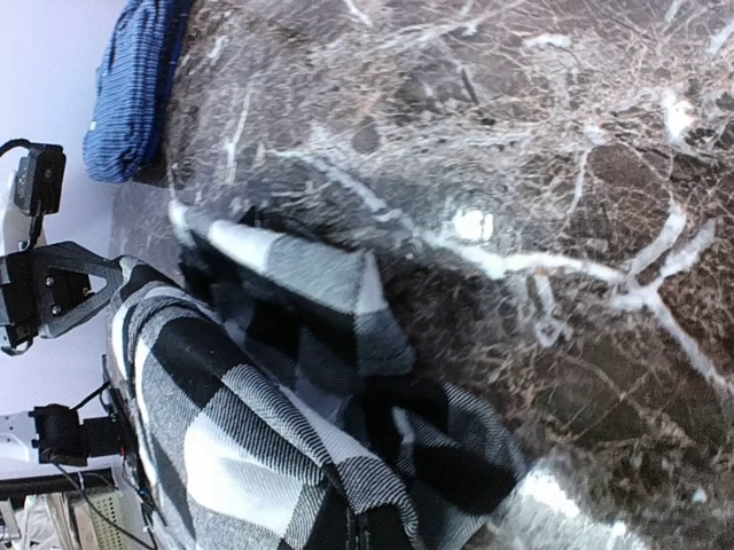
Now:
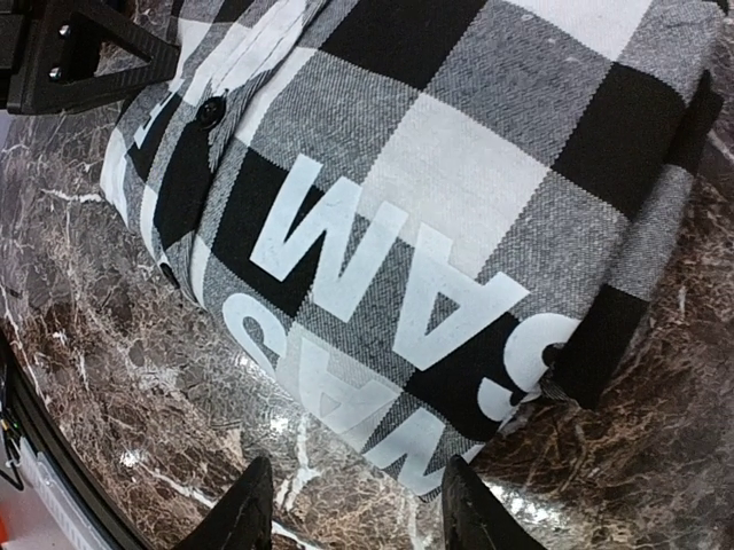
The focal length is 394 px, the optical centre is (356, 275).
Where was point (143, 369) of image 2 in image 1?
hidden
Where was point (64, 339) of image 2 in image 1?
hidden
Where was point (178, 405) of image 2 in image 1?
hidden
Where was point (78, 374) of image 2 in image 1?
hidden
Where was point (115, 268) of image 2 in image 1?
hidden
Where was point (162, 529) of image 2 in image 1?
out of view
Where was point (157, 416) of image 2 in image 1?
hidden
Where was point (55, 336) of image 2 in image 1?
hidden
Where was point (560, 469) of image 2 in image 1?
out of view
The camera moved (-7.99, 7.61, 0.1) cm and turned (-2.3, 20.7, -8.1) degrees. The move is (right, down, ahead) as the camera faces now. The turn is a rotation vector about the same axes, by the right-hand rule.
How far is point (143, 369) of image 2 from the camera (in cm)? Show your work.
Match in image 1: hidden, so can't triangulate
Depth by eye ~ 20.1 cm
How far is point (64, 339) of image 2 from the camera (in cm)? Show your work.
Match in image 1: hidden, so can't triangulate
Depth by eye ~ 24.8 cm
